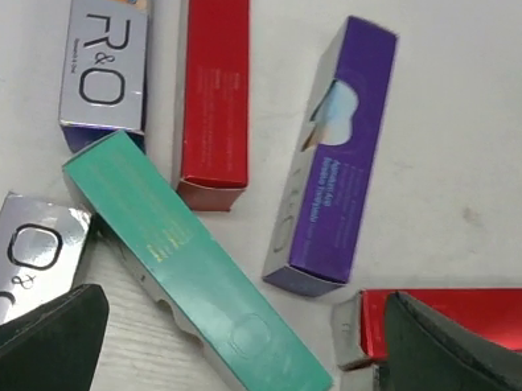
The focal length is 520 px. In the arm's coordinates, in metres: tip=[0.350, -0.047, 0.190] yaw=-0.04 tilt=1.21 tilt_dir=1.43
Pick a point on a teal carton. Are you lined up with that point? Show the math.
Teal carton: pixel (171, 252)
Going straight down, the gripper lands at: (182, 358)
Error right in the picture: about -0.013 m
Error up in the picture: about 0.051 m
Picture right, in the arm's axes = (cos(yaw), sin(yaw)) = (cos(-0.04), sin(-0.04)) = (0.999, -0.040)
Picture up, in the arm's axes = (-sin(yaw), cos(yaw)) = (0.040, 0.999)
Move = error right * picture right + error up * picture up = -0.013 * (0.999, -0.040) + 0.051 * (0.040, 0.999) = (-0.011, 0.051) m
Goal = tip + move = (0.350, -0.047) + (-0.011, 0.051) = (0.339, 0.004) m
Length of the move = sqrt((-0.011)^2 + 0.051^2) = 0.052 m
Lined up (within 0.02 m)? 0.052 >= 0.02, so no
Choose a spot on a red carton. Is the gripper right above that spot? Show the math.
Red carton: pixel (212, 101)
Going straight down, the gripper lands at: (182, 358)
Error right in the picture: about 0.004 m
Error up in the picture: about 0.145 m
Picture right, in the arm's axes = (cos(yaw), sin(yaw)) = (cos(-0.04), sin(-0.04)) = (0.999, -0.040)
Picture up, in the arm's axes = (-sin(yaw), cos(yaw)) = (0.040, 0.999)
Move = error right * picture right + error up * picture up = 0.004 * (0.999, -0.040) + 0.145 * (0.040, 0.999) = (0.010, 0.145) m
Goal = tip + move = (0.350, -0.047) + (0.010, 0.145) = (0.360, 0.098) m
Length of the move = sqrt(0.010^2 + 0.145^2) = 0.145 m
Lined up (within 0.02 m)? 0.145 >= 0.02, so no
